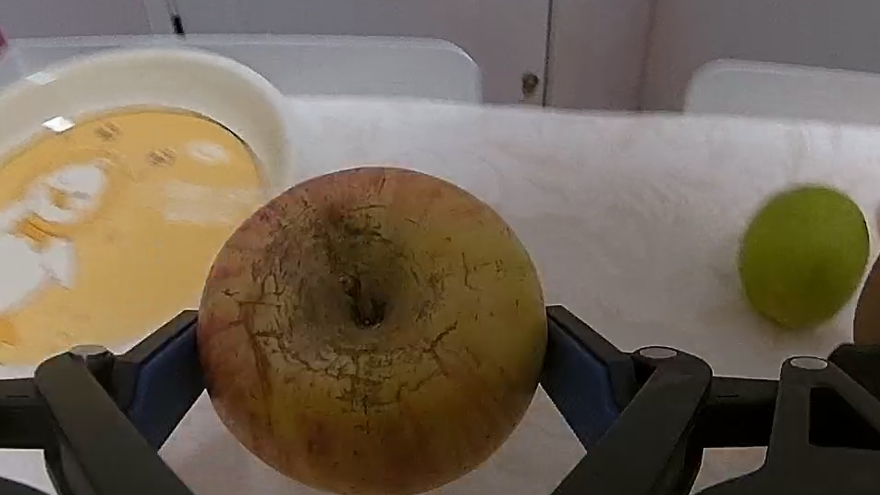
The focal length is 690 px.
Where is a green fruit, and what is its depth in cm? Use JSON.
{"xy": [807, 247], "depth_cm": 20.5}
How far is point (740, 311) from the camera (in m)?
0.24
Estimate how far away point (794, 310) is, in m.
0.21
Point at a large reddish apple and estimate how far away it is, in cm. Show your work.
Location: (371, 317)
Opposite edges: (203, 290), (539, 371)
Size in pixels = √((539 − 203)² + (371 − 290)²) = 346 px
Actual size ≈ 6.6 cm
Distance from the camera = focal length × actual size ÷ size in pixels = 690 × 6.6 ÷ 346 = 13.2 cm
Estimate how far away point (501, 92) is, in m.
1.39
